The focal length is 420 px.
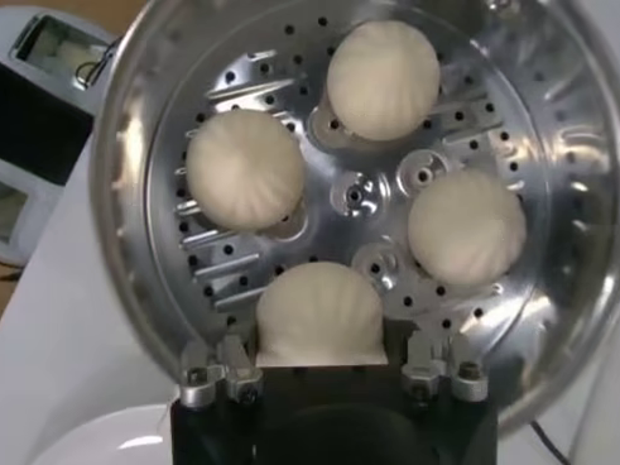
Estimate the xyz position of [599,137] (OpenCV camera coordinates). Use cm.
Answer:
(16.8, -5.5, 24.1)

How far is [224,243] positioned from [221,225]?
23 mm

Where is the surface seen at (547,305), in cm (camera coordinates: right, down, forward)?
(14.3, 4.4, 25.0)

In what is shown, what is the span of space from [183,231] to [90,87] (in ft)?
3.021

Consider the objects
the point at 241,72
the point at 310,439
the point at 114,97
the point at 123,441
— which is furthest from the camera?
the point at 123,441

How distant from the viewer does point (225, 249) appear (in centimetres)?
27.5

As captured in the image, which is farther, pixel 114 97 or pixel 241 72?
pixel 241 72

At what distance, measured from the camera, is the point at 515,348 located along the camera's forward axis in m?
0.247

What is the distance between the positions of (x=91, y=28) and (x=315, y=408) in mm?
1144

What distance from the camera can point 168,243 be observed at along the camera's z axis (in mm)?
266

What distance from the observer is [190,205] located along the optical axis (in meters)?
0.274

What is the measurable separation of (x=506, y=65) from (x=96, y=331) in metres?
0.424

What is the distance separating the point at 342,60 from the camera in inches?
10.21

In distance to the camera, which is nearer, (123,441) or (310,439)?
(310,439)

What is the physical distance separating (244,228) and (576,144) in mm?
210

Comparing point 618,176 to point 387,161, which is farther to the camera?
point 387,161

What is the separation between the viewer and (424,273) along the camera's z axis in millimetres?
280

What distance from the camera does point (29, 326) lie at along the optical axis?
40.7 centimetres

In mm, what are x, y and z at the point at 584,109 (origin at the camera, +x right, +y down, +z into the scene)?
(163, -73, 247)

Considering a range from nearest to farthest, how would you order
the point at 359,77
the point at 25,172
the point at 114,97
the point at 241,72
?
the point at 114,97
the point at 359,77
the point at 241,72
the point at 25,172

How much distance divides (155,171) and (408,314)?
0.190 metres

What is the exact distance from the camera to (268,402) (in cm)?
14.0

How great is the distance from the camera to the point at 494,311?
0.894ft
